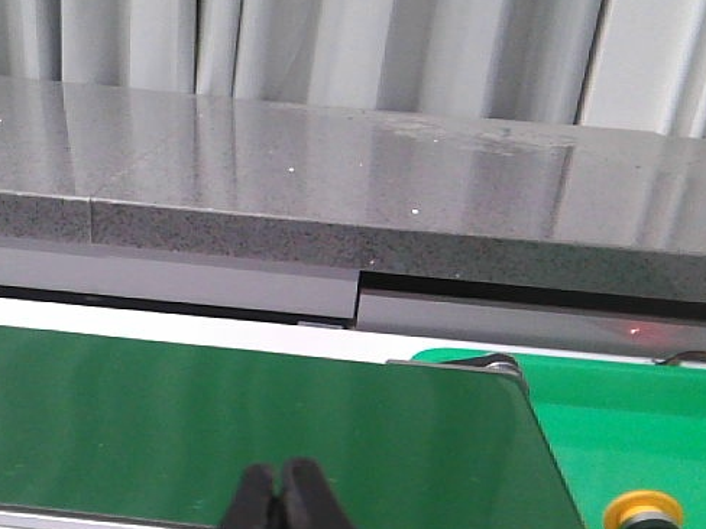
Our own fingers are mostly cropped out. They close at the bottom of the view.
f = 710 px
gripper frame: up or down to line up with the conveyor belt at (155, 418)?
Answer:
down
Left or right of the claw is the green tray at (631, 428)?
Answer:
right
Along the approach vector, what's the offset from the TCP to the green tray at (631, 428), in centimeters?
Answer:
30.7 centimeters
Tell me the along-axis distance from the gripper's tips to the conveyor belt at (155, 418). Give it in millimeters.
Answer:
198 millimeters
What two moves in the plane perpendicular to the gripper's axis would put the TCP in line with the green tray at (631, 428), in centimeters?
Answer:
right: 22.5 centimeters, down: 15.4 centimeters
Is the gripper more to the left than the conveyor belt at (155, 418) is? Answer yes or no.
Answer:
no
